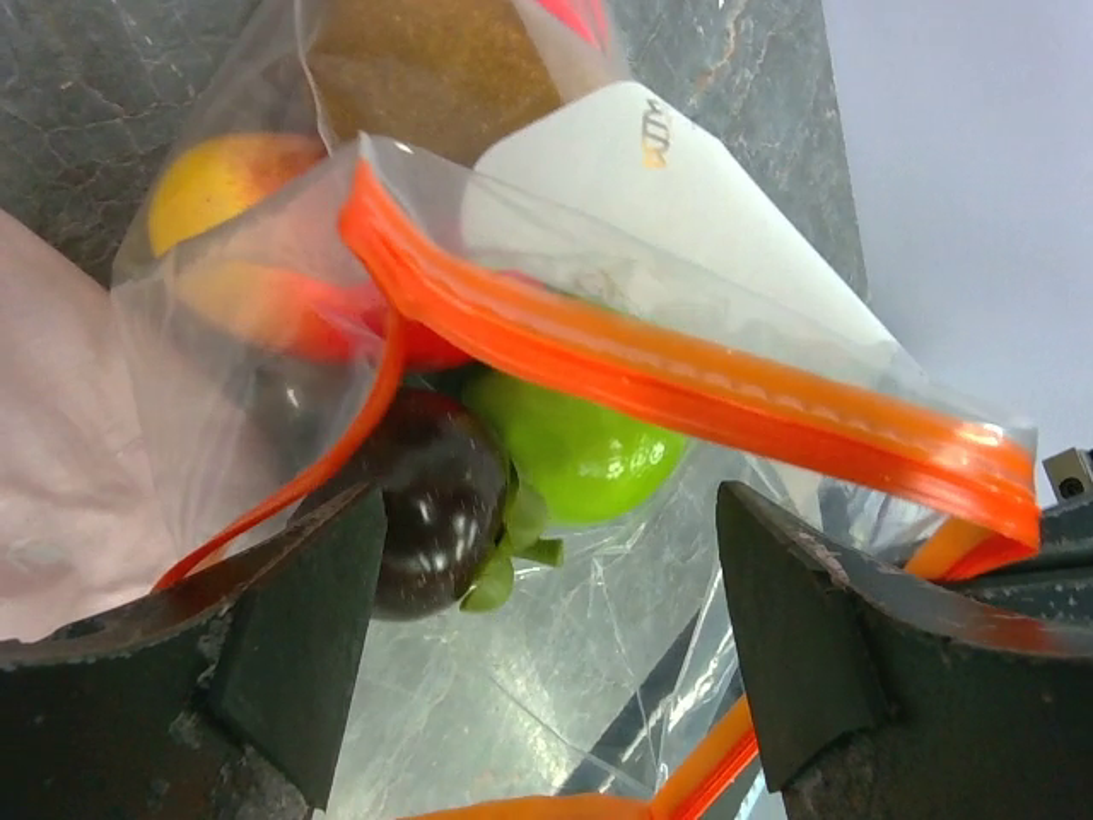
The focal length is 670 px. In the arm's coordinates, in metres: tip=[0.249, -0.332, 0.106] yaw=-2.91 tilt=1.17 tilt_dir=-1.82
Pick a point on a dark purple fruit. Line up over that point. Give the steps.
Dark purple fruit: pixel (427, 504)
Where the gripper would land: (488, 492)
Offset right in the image ≈ -0.017 m
Offset up in the image ≈ -0.002 m
Image right, in the arm's axes = (cos(yaw), sin(yaw)) = (cos(-2.91), sin(-2.91)) = (-0.973, -0.230)
Image up, in the arm's axes = (-sin(yaw), cos(yaw)) = (0.230, -0.973)
Move = offset right · image right + offset up · image up = -0.017 · (-0.973, -0.230) + (-0.002) · (0.230, -0.973) = (0.016, 0.006) m
Goal = tip + move = (0.249, -0.332) + (0.016, 0.006) = (0.265, -0.326) m
Distance to move = √(0.016² + 0.006²) = 0.017 m
Lined up before the move (within 0.02 m)? 0.017 < 0.02, so yes
